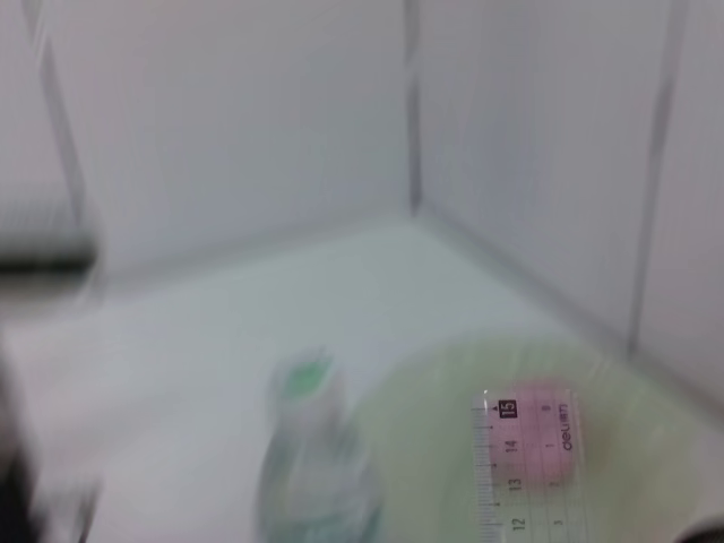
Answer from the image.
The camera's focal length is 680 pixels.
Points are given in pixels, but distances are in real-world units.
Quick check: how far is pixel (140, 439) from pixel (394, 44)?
Approximately 54.4 cm
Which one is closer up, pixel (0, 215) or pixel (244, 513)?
Pixel (244, 513)
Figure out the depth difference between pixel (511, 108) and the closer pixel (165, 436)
Approximately 17.7 cm
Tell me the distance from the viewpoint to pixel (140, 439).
Approximately 51.8 cm
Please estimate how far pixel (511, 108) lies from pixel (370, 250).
Approximately 20.6 cm
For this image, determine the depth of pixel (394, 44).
Approximately 82.7 cm
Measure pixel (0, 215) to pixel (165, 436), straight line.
Approximately 39.4 cm
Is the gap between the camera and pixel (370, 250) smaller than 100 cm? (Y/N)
Y
